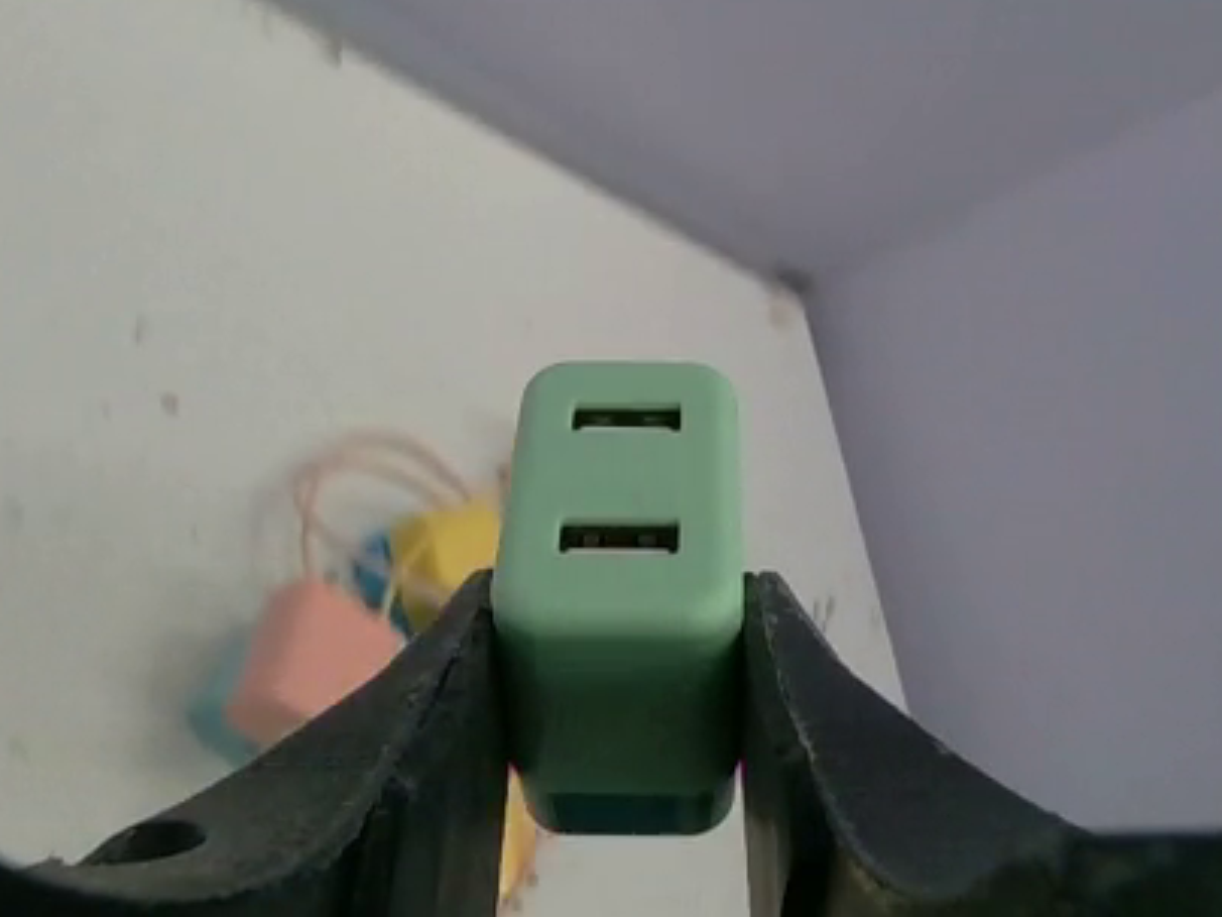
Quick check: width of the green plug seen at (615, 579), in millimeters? Roughly 25 millimeters.
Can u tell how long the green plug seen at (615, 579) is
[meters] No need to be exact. Roughly 0.05 meters.
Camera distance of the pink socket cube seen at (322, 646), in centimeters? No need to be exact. Roughly 35 centimeters.
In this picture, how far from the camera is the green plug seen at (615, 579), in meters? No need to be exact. Roughly 0.12 meters.
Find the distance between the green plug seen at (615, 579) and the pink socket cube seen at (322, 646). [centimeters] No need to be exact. Roughly 25 centimeters.
